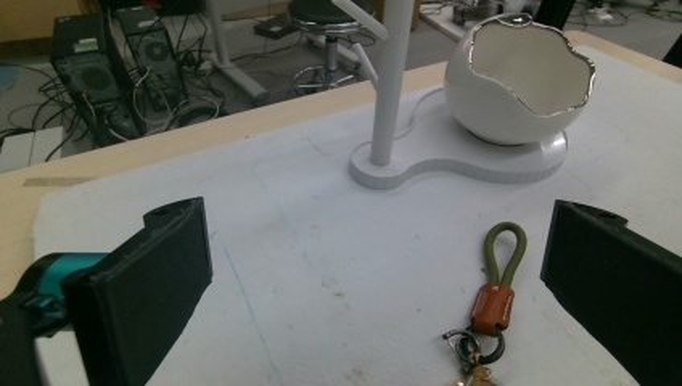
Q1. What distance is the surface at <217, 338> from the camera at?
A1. I'd estimate 224 mm.

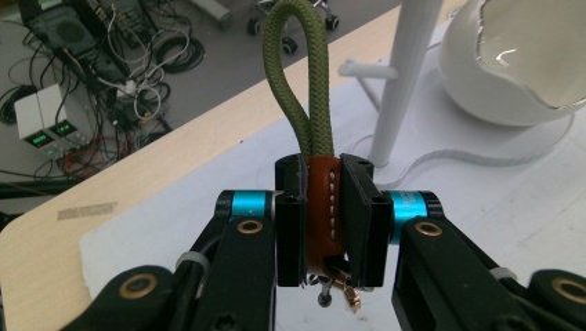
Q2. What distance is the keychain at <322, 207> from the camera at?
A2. I'd estimate 97 mm.

